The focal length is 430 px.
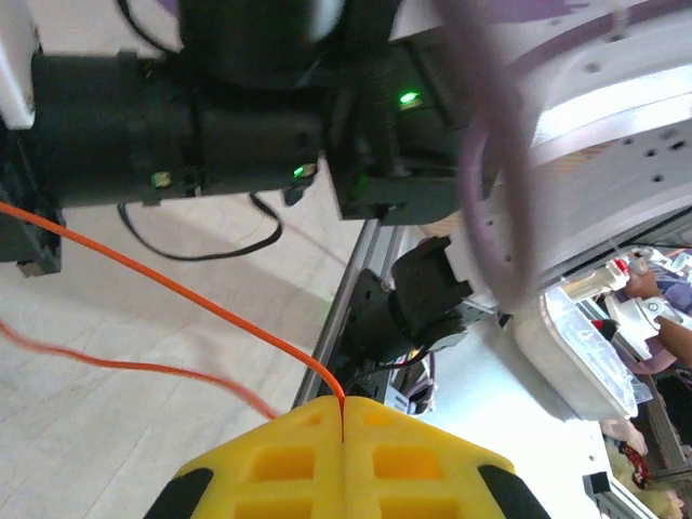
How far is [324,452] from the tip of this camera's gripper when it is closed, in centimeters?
2.6

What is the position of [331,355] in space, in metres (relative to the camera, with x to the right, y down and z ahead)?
(-0.008, 0.093, 0.419)

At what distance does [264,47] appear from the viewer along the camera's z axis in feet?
0.421

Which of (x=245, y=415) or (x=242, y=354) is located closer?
(x=245, y=415)

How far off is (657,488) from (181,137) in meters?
3.662

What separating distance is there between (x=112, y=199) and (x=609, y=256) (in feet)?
2.261

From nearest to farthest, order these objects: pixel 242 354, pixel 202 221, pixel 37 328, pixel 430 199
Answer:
pixel 430 199 → pixel 37 328 → pixel 242 354 → pixel 202 221

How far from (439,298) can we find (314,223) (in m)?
0.217

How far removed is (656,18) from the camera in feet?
0.616

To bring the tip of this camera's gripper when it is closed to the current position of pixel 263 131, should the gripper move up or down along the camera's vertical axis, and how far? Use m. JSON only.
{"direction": "up", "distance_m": 0.084}

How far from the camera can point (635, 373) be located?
1.298m

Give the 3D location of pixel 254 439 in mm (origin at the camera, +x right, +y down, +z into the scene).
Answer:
(-14, 30, 71)

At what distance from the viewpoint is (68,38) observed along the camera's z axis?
0.413m

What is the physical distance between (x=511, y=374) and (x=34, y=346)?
0.621m

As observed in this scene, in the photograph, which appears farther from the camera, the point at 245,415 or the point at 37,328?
the point at 245,415

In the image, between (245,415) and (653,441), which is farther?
(653,441)

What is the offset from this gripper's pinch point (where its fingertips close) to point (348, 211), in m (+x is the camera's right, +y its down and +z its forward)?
(0.003, -0.057, 0.095)

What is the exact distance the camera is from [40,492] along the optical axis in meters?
0.227

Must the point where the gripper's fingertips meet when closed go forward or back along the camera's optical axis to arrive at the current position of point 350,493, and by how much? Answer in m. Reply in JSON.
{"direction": "back", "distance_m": 0.036}

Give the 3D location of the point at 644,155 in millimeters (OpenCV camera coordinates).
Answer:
(206, -72, 284)

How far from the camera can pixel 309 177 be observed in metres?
0.183

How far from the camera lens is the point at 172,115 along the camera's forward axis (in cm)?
15.0

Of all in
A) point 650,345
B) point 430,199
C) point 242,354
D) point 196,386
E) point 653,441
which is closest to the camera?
point 430,199

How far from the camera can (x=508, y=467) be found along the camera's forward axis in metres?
0.063

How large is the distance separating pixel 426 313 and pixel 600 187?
16.0 centimetres

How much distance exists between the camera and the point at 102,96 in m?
0.142

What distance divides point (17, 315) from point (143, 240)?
0.353ft
